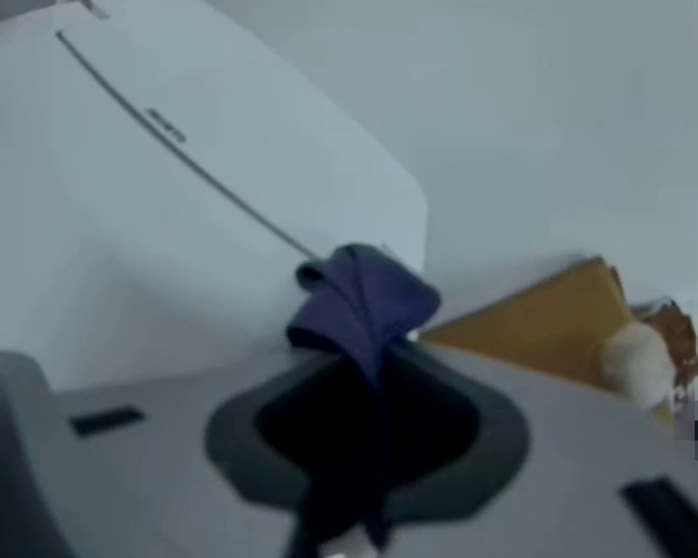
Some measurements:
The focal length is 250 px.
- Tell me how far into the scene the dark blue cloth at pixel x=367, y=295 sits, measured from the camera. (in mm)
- 114 mm
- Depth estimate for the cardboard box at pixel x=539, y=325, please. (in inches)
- 16.1 in
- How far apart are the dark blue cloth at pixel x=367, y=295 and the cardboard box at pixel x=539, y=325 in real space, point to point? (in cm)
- 46.5 cm
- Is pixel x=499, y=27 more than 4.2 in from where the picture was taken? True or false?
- True
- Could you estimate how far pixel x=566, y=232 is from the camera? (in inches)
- 14.6 in
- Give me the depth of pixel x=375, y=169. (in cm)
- 22.9 cm
